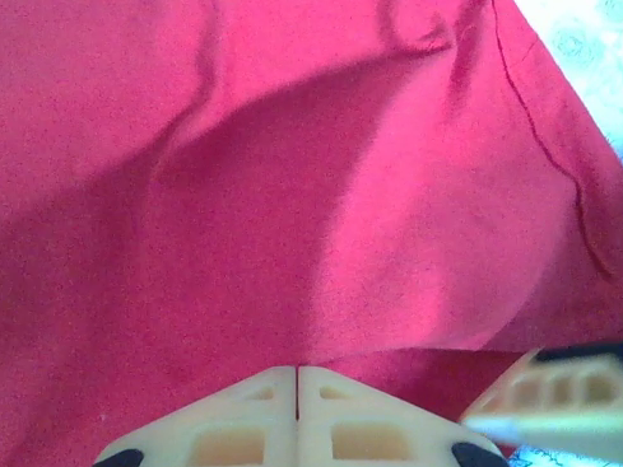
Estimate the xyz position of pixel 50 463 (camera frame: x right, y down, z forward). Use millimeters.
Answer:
(-103, 91, 193)

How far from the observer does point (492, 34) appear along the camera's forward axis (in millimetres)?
267

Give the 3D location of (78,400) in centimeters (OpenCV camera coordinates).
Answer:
(-9.5, 6.8, 20.0)

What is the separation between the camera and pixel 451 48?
0.261 metres

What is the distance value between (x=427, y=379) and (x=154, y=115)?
0.175m

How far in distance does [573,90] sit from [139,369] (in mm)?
264

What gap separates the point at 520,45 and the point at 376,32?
8.5 centimetres

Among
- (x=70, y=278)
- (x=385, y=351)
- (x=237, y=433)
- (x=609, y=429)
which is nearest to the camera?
(x=237, y=433)

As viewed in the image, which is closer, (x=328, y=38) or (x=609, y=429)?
(x=609, y=429)

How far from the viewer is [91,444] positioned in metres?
0.198

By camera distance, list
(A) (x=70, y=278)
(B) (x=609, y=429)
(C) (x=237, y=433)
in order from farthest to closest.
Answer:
(A) (x=70, y=278), (B) (x=609, y=429), (C) (x=237, y=433)

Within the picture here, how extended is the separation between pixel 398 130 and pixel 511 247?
0.266ft

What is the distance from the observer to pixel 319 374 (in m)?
0.088

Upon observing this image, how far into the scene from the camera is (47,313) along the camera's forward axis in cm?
20.5

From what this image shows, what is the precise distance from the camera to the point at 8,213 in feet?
0.678

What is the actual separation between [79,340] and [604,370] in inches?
7.79

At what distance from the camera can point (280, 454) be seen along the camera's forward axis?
0.064m

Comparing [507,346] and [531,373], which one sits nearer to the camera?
[531,373]

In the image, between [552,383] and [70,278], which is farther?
[70,278]

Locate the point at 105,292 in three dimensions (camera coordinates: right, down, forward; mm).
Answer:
(-89, 25, 211)

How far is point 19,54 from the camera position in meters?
0.217

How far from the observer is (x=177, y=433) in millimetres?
69
